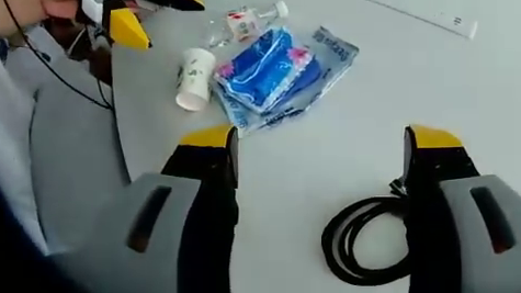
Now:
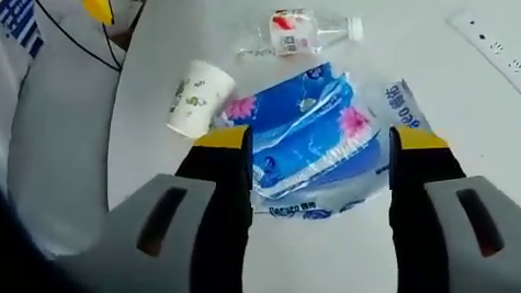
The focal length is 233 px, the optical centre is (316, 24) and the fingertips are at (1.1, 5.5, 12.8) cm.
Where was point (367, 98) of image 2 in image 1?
[301, 39]
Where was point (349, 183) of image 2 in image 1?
[309, 89]
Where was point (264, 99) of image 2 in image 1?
[239, 60]
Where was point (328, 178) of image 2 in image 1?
[293, 90]
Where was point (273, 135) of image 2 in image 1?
[252, 71]
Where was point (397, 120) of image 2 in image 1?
[324, 46]
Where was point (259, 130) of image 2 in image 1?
[240, 72]
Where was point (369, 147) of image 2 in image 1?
[312, 65]
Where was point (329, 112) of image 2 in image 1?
[280, 50]
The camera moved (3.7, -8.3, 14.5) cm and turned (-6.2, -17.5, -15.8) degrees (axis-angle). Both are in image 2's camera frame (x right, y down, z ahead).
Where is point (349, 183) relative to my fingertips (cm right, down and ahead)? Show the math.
Same point in image 1: (309, 89)
Lens distortion: too large to triangulate
Depth ≈ 17.4 cm
Right of the camera ≈ 3.0 cm
Down from the camera ≈ 14.6 cm
From the fingertips = (right, down, depth) − fingertips = (3.0, 14.6, 17.4) − (1.1, 5.5, 12.8) = (1.9, 9.1, 4.6) cm
Between the fingers? no
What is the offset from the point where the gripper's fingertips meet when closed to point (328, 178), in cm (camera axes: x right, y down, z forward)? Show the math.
Same point in image 1: (293, 90)
Lens distortion: too large to triangulate
Depth ≈ 17.7 cm
Right of the camera ≈ 1.0 cm
Down from the camera ≈ 14.0 cm
From the fingertips = (right, down, depth) − fingertips = (1.0, 14.0, 17.7) − (1.1, 5.5, 12.8) = (-0.1, 8.5, 4.9) cm
Between the fingers? no
